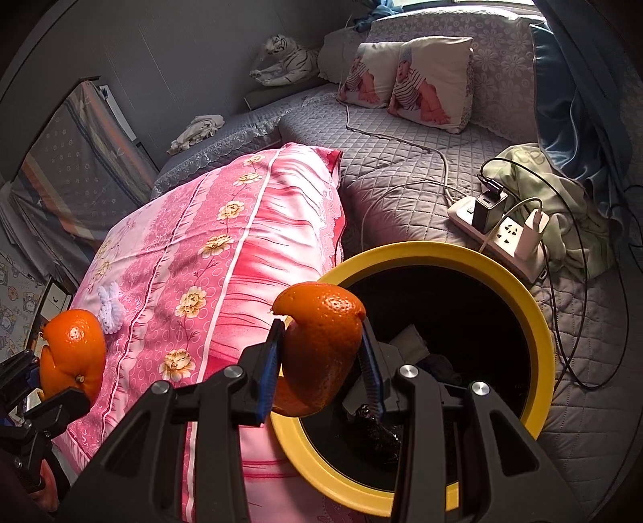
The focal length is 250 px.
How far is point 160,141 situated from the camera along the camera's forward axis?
1.812 metres

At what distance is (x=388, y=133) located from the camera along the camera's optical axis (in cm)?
71.3

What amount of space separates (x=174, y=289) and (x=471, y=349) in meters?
0.387

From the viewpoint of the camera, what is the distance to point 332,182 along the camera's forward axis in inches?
19.88

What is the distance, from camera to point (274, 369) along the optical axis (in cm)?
9.2

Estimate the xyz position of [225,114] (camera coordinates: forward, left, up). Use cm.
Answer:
(188.3, 89.3, 137.6)

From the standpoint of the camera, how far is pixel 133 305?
325 millimetres

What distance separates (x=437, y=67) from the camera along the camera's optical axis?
57.0 centimetres

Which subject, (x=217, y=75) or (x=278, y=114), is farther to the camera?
(x=217, y=75)

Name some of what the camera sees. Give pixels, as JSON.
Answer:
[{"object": "yellow-rimmed black bin", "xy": [539, 318]}]

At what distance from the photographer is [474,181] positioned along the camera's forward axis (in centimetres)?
45.2

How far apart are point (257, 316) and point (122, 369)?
230 mm

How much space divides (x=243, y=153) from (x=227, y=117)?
0.977 meters

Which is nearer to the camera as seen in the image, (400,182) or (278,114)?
(400,182)

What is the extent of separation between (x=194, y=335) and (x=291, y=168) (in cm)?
33.6

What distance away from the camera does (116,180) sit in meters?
1.469

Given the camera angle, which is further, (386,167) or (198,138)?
(198,138)

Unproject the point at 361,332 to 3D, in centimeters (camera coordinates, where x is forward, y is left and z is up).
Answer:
(10.0, -1.7, -2.9)
